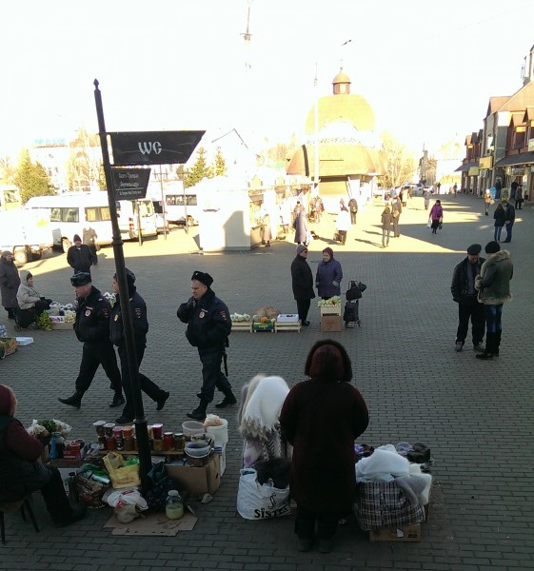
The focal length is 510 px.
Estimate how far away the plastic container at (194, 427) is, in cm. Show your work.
Endpoints: (181, 428), (205, 428)
Physical size ≈ 24.9 cm
Size in pixels = 205 − 181 = 24 px
Depth = focal length × physical size / size in pixels = 510 × 24.9 / 24 = 529.1 cm
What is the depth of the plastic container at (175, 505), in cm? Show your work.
Endpoints: (173, 489), (175, 520)
Physical size ≈ 27.4 cm
Size in pixels = √((175 − 173)² + (520 − 489)²) = 31 px
Depth = focal length × physical size / size in pixels = 510 × 27.4 / 31 = 450.8 cm
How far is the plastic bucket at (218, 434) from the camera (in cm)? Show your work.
Endpoints: (220, 419), (220, 447)
Physical size ≈ 29.9 cm
Size in pixels = 447 − 419 = 28 px
Depth = focal length × physical size / size in pixels = 510 × 29.9 / 28 = 544.6 cm
